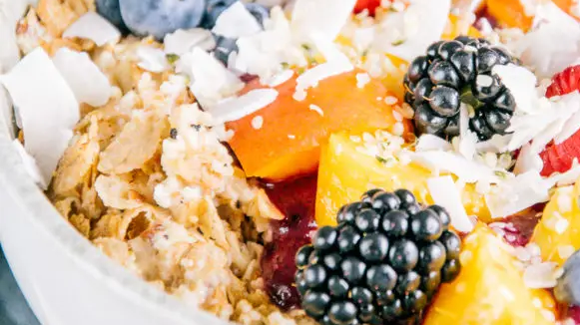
1. Taking depth into account, what's the distance between the orange papaya chunk at <307, 124> and the blackberry at <377, 261>? (in cm) A rough figure will do. Number only.
4
2. Depth reading at the surface at <442, 60>? (in cm) A rough figure will do. Number only.
30
3. Distance between the surface at <358, 244> and the surface at <517, 150> please
(in cm) A rough figure will do. Number only.
5
